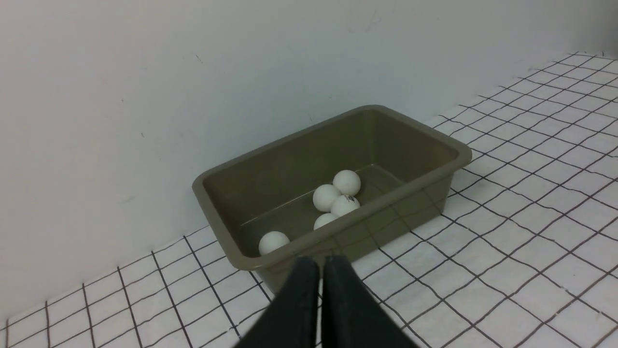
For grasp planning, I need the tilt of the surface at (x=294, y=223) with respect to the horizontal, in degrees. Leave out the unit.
1
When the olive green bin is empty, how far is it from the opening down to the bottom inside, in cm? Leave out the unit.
8.6
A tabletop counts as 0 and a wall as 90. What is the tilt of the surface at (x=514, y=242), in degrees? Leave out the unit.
0
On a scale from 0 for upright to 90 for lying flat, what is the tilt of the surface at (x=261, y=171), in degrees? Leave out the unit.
9
